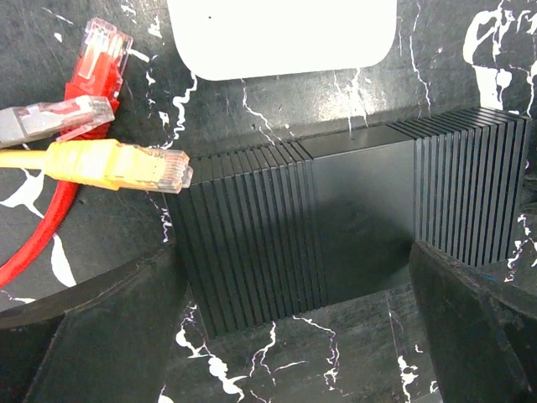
Sanity check: how long is the plug at pixel column 138, row 165 really?

0.046m

Give me the width of the plug at pixel column 138, row 165, please.

0.014m

Which is nearest the camera out of the white-grey rounded box at pixel column 280, row 34 and the flat black ribbed box at pixel column 360, row 201?

the white-grey rounded box

What is the depth value of the plug at pixel column 138, row 165?

0.110m

Depth reading at the red connector at pixel column 100, row 54?

0.109m

